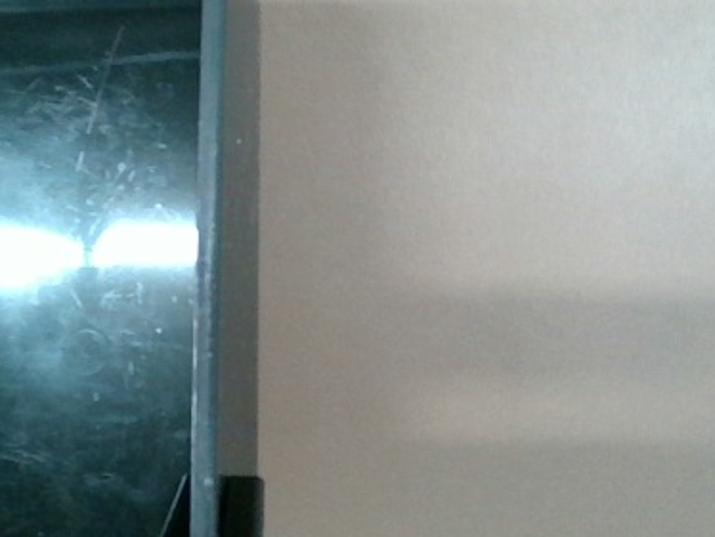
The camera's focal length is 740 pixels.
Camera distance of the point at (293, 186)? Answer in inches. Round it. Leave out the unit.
10

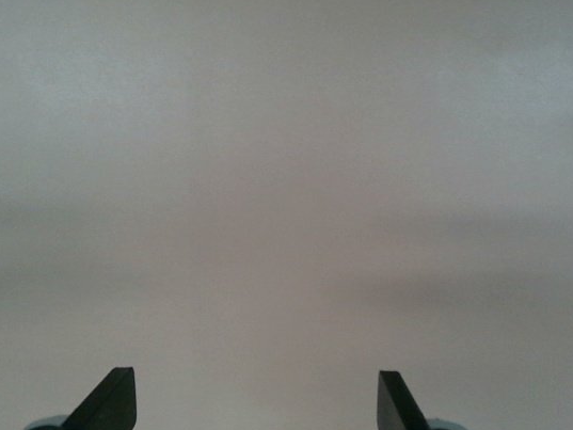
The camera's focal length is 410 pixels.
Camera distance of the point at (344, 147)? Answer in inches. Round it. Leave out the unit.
20

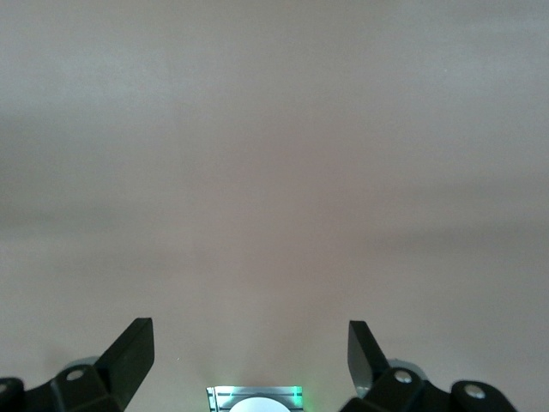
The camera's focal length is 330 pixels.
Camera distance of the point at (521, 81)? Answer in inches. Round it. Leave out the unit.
19

